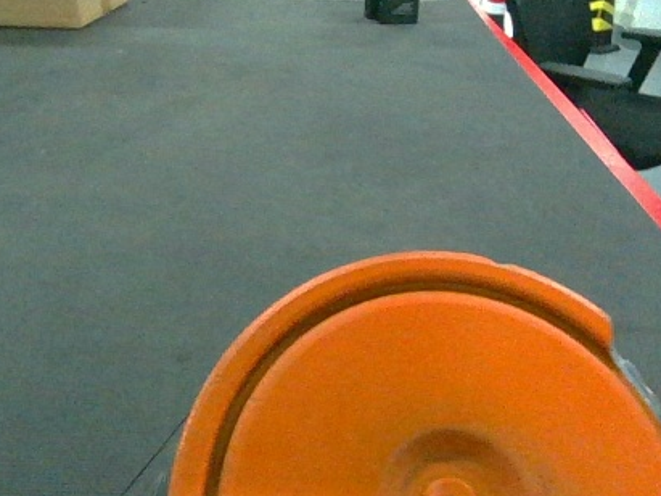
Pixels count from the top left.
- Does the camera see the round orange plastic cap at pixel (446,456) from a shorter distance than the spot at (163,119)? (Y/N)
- Y.
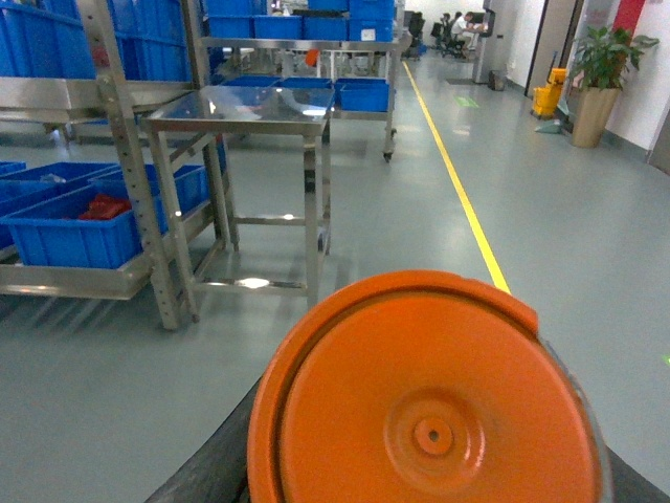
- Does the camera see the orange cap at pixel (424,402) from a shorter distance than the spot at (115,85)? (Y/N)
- Y.
